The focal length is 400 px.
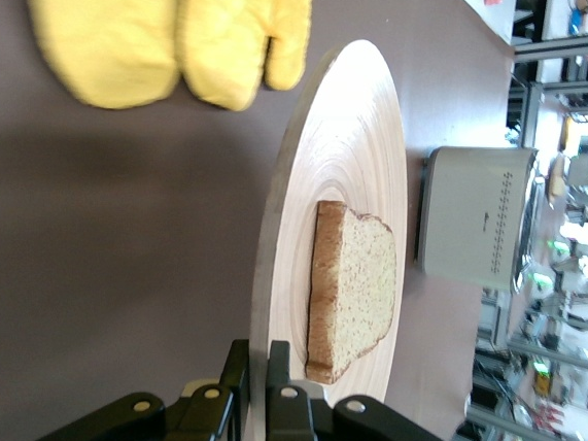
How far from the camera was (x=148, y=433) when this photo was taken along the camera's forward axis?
4.11 inches

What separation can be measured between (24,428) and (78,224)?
0.432 ft

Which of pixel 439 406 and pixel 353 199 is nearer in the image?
pixel 353 199

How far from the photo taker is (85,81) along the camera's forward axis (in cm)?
23.7

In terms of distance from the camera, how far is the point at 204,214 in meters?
0.335

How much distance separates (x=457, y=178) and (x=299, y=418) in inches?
24.63

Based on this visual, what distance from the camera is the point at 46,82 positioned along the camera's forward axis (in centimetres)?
22.9

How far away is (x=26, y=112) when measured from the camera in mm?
223

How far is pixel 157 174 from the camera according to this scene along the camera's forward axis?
29.4 cm

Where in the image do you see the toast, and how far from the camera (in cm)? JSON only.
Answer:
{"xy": [358, 284], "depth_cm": 27.9}

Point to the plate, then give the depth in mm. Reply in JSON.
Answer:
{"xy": [348, 132], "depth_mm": 264}

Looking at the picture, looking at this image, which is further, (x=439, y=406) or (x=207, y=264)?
(x=439, y=406)

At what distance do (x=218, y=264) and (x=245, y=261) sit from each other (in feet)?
0.110

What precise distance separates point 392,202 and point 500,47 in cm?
95.0

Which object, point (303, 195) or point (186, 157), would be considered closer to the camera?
point (303, 195)

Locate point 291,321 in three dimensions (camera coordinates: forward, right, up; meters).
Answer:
(0.228, -0.001, -0.058)

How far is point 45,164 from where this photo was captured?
0.234 meters

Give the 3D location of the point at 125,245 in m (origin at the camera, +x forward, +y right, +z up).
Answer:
(0.280, -0.120, -0.018)

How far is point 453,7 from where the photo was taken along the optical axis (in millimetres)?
741
